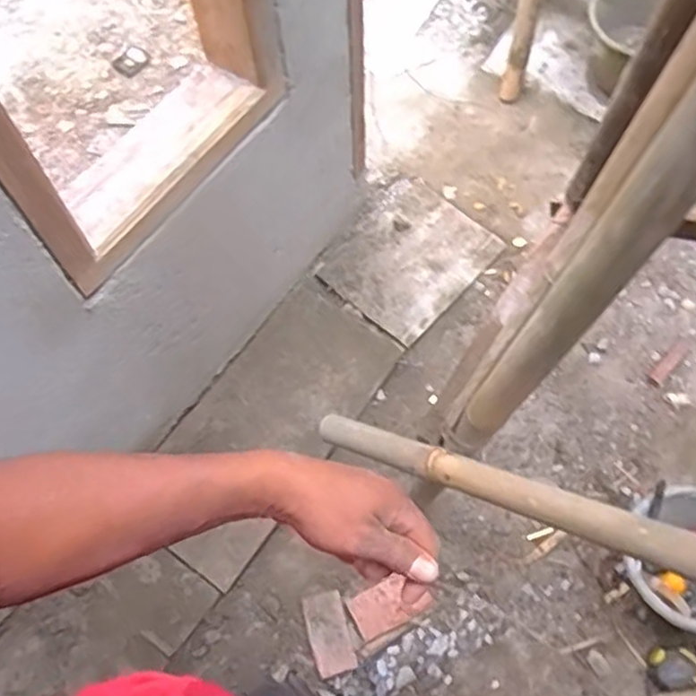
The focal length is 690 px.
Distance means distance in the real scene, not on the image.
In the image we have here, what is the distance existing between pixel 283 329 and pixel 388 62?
0.92 meters

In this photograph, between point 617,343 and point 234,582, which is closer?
point 234,582

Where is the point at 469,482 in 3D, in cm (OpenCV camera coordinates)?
(17.6, 19.5, 101.0)

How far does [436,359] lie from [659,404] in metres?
0.50

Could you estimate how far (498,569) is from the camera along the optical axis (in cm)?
143.2

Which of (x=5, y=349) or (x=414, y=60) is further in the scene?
(x=414, y=60)

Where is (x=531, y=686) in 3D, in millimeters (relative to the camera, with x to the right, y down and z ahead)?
(347, 641, 1338)

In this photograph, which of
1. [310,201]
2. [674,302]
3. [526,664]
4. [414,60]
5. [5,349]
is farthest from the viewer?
[414,60]

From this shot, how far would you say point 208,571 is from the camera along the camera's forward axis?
1.37 m

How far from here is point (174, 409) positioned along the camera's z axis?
1410 millimetres

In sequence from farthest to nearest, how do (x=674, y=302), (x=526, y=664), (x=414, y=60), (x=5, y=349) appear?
1. (x=414, y=60)
2. (x=674, y=302)
3. (x=526, y=664)
4. (x=5, y=349)

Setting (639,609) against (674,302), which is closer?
(639,609)

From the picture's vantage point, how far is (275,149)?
49.96 inches

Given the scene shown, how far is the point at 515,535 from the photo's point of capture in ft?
4.76

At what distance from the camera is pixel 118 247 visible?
102.6 centimetres

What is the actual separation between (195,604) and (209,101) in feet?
3.06

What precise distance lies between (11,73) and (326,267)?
3.788ft

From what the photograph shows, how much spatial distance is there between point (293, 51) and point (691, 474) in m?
1.17

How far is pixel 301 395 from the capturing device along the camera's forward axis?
60.34 inches

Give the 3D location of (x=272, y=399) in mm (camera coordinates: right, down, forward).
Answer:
(-167, 113, 1528)

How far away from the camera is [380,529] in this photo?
49.4cm

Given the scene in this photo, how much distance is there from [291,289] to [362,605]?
2.346ft

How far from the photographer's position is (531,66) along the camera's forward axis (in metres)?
1.97
